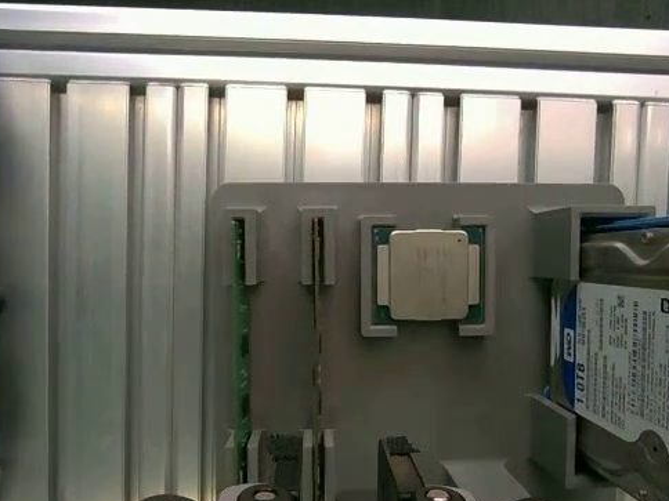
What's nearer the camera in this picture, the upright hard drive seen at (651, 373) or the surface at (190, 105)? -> upright hard drive seen at (651, 373)
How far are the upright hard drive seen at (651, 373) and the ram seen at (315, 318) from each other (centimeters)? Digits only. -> 14.0
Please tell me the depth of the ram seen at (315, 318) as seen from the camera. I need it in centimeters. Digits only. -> 26.1
